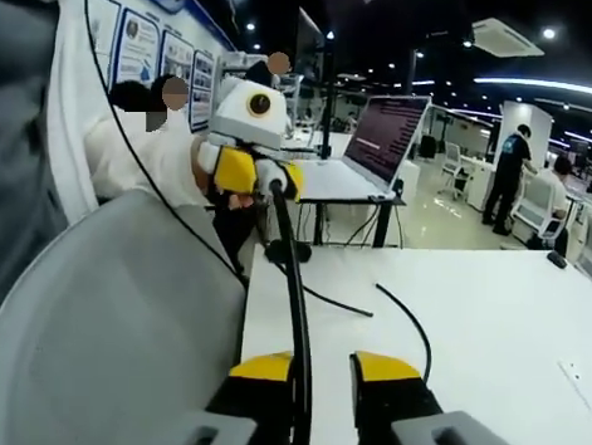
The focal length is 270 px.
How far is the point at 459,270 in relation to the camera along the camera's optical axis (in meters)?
0.570

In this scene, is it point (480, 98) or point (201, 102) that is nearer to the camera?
point (201, 102)

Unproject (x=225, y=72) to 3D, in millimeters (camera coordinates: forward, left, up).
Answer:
(3925, 1275, 2566)

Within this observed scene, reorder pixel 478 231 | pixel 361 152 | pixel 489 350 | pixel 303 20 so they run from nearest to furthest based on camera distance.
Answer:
pixel 489 350 → pixel 361 152 → pixel 303 20 → pixel 478 231

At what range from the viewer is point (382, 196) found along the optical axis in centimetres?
56.4

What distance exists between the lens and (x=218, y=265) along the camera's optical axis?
0.412m

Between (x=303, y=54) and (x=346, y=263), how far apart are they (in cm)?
114.2

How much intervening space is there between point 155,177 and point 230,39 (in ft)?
15.020

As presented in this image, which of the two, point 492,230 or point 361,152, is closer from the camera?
point 361,152

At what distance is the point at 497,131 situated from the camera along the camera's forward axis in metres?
4.172

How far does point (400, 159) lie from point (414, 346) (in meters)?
0.395

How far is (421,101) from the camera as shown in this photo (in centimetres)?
51.4

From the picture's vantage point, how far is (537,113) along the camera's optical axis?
3.504 meters

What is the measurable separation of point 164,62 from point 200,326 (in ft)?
9.191

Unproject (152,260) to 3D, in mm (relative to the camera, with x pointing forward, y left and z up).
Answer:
(274, 168, -41)

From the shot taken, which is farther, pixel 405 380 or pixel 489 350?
pixel 489 350

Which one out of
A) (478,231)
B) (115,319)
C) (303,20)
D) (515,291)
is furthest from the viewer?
(478,231)

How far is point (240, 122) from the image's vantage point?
23.6 centimetres

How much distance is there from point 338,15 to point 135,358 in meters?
0.966

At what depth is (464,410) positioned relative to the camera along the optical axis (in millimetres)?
237

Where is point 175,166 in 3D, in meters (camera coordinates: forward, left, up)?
(0.301, 0.151, 0.070)

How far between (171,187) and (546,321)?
2.539 feet

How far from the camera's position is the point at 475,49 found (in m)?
2.905
